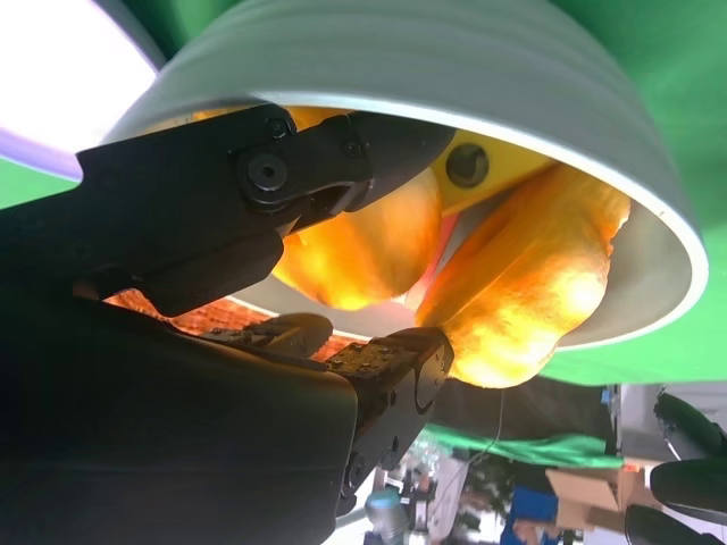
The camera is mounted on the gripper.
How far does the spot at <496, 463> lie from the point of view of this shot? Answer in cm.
Looks like 418.0 cm.
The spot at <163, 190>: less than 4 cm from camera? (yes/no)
No
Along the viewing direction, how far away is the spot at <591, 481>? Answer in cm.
Roughly 201.0 cm from the viewpoint.
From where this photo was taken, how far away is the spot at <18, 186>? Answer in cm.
About 37.1 cm.
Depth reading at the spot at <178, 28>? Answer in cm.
It's 18.0 cm away.
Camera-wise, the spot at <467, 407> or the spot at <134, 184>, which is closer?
Should be the spot at <134, 184>.
